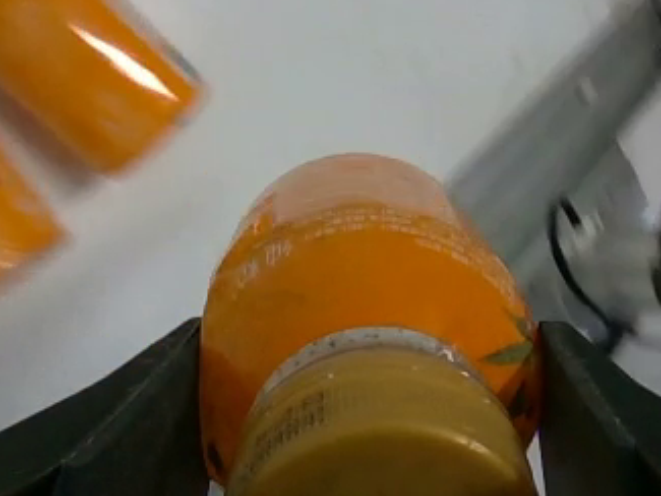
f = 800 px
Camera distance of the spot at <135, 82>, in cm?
around 33.5cm

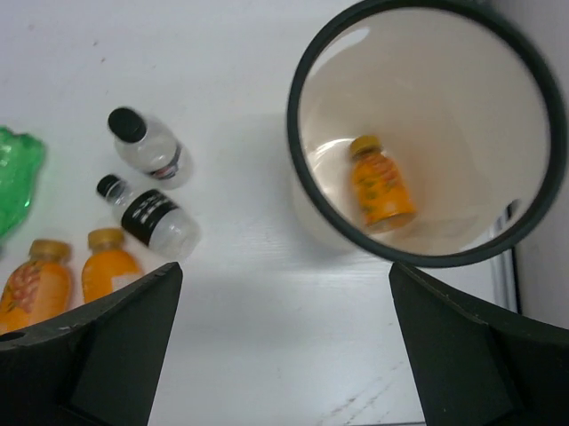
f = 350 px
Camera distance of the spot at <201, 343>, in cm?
around 43.5cm

